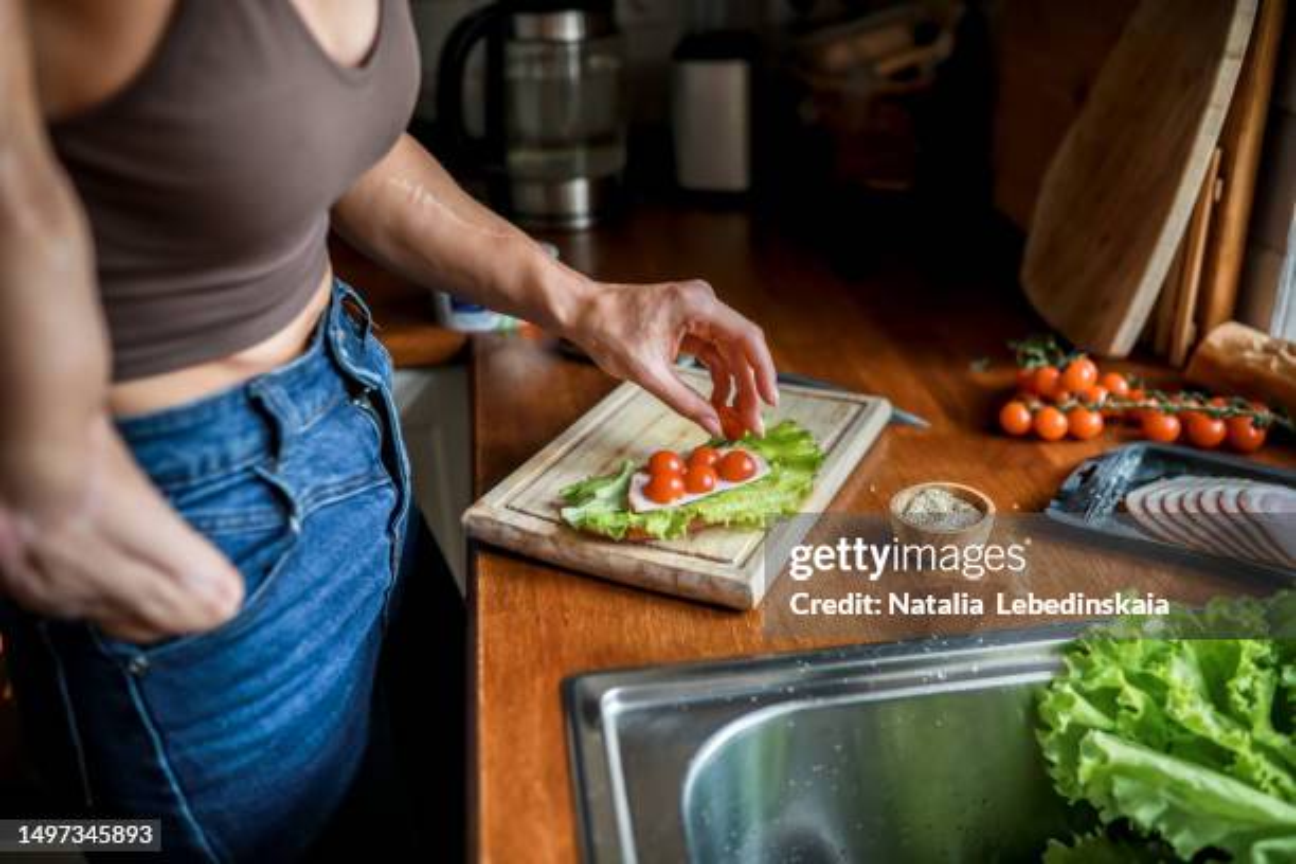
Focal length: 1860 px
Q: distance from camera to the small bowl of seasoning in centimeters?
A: About 119.0 cm.
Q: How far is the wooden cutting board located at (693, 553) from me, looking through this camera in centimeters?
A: About 117.2 cm.
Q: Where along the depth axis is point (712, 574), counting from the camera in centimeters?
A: About 115.0 cm.
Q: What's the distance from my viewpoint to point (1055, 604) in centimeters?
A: About 116.2 cm.
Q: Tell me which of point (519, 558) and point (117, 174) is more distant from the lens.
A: Point (519, 558).
